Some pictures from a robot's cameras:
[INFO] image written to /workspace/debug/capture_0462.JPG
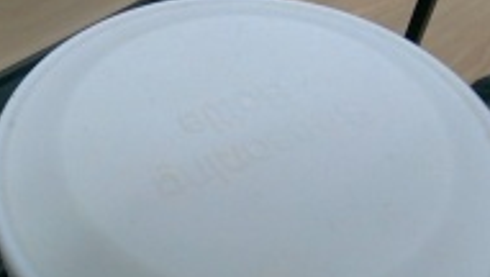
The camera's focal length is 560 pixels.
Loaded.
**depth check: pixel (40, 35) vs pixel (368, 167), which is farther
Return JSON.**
{"value": "pixel (40, 35)"}

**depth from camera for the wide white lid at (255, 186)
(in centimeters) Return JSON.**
{"value_cm": 6.9}

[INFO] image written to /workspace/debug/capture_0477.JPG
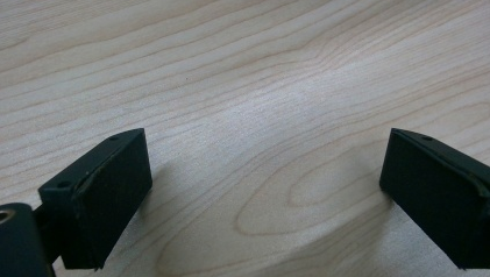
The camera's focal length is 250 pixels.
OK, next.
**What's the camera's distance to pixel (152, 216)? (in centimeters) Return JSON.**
{"value_cm": 10.2}

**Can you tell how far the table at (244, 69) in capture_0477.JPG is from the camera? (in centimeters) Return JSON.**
{"value_cm": 13.1}

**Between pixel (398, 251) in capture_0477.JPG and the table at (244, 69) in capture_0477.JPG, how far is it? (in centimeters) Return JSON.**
{"value_cm": 10.5}

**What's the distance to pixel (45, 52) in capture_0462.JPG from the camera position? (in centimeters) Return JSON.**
{"value_cm": 44.3}

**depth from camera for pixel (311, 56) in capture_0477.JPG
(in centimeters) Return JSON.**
{"value_cm": 13.5}

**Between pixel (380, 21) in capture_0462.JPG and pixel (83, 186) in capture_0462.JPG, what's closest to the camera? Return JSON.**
{"value": "pixel (83, 186) in capture_0462.JPG"}

